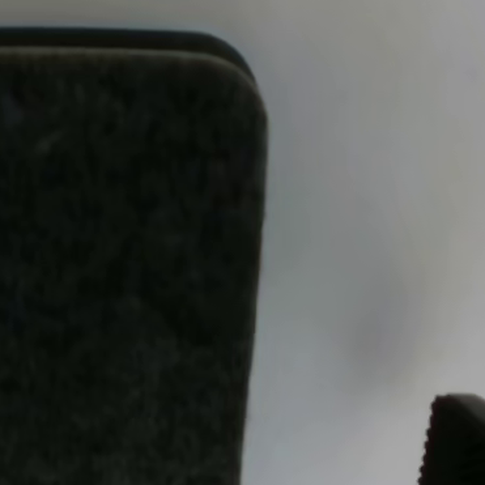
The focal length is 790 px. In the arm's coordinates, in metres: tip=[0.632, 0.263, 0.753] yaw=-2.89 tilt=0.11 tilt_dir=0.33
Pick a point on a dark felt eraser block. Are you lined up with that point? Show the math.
Dark felt eraser block: pixel (79, 293)
Spot straight below the gripper: (153, 426)
Gap right in the picture ≈ -0.010 m
Gap up in the picture ≈ 0.026 m
Picture right, in the arm's axes = (cos(yaw), sin(yaw)) = (cos(-2.89), sin(-2.89)) = (-0.969, -0.249)
Picture up, in the arm's axes = (-sin(yaw), cos(yaw)) = (0.249, -0.969)
Move = gap right × picture right + gap up × picture up = -0.010 × (-0.969, -0.249) + 0.026 × (0.249, -0.969) = (0.016, -0.023) m
Goal = tip + move = (0.632, 0.263) + (0.016, -0.023) = (0.648, 0.240) m
Length of the move = √(0.016² + (-0.023)²) = 0.028 m
Lined up (within 0.02 m)? 0.028 ≥ 0.02, so no
